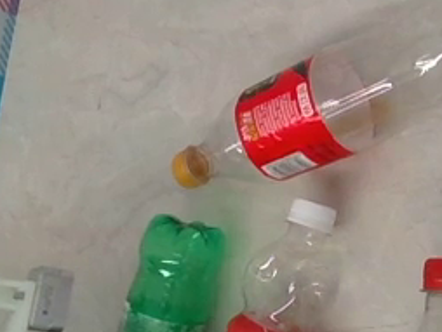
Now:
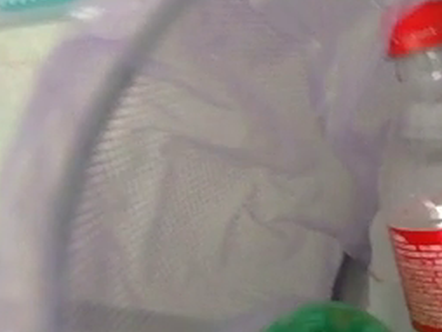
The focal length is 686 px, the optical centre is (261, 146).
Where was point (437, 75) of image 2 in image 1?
out of view
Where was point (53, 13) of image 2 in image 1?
out of view
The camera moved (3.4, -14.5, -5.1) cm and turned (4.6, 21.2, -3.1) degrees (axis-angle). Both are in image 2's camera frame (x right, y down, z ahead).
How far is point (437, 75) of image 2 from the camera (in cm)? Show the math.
In image 1: out of view, so can't triangulate
Depth ≈ 28.3 cm
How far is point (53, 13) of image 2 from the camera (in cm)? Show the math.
In image 1: out of view, so can't triangulate
Depth ≈ 64.9 cm
